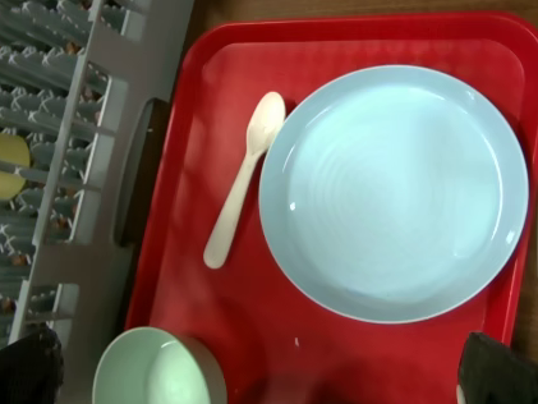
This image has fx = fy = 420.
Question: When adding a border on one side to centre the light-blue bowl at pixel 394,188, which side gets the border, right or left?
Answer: right

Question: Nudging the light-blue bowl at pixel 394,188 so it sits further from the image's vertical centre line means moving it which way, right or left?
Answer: right

